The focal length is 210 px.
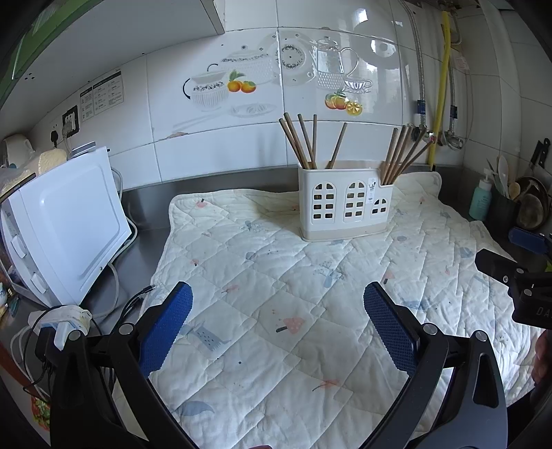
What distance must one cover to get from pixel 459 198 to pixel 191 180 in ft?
2.848

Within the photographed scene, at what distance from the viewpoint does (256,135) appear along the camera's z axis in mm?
469

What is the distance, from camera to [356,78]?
1.358ft

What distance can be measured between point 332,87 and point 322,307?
1.544ft

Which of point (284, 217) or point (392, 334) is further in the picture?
point (284, 217)

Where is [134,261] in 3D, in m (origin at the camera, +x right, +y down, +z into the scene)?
(-0.326, 0.086, 0.398)

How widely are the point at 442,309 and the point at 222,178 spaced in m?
0.514

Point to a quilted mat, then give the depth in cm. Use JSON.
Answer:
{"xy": [293, 294], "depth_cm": 29.6}

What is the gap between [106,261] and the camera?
13.79 inches

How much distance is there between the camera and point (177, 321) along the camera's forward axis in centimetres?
8.6

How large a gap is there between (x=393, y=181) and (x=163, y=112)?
54.1 centimetres

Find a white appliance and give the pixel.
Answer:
(66, 225)

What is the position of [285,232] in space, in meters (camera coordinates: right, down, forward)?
(0.016, 0.020, 0.446)

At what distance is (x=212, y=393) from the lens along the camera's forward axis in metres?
0.165

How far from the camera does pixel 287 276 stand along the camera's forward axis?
1.085 ft

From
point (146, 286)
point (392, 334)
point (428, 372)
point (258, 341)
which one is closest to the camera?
point (428, 372)

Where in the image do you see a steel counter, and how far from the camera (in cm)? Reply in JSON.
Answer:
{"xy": [145, 235], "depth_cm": 49.6}

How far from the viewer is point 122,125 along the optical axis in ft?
1.321

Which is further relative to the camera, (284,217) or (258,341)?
(284,217)

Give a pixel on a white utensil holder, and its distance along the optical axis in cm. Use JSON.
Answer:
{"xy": [345, 204], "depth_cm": 38.1}

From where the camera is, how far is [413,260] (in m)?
0.328
